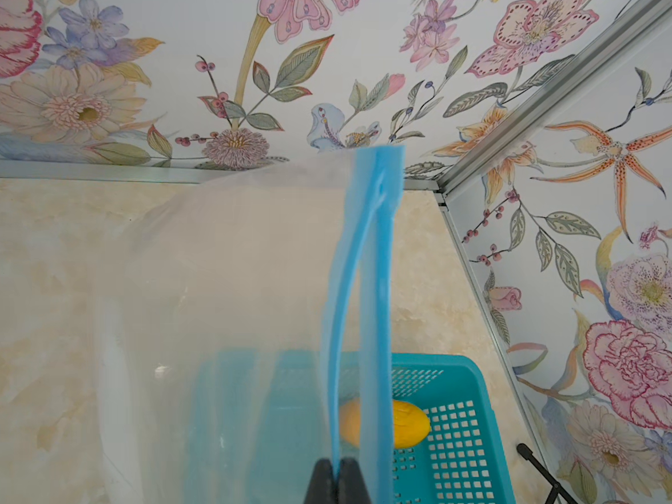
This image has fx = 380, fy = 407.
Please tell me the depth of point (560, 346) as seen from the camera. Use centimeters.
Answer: 66.4
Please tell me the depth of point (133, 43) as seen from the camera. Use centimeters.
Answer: 36.4
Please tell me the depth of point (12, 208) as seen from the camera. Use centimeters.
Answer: 40.4
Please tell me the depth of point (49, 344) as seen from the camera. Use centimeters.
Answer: 36.9
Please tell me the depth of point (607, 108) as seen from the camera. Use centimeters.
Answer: 59.2
